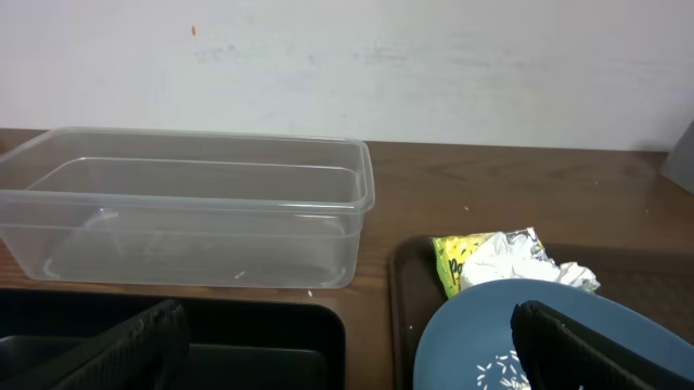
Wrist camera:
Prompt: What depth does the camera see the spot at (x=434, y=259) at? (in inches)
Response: 14.3in

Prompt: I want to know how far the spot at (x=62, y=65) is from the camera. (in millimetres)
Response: 538mm

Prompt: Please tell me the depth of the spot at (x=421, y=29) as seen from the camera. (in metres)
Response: 0.535m

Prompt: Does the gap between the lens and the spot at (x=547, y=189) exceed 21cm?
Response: yes

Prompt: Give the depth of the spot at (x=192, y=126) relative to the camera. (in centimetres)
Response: 59.6cm

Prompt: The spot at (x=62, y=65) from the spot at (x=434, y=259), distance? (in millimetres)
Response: 620mm

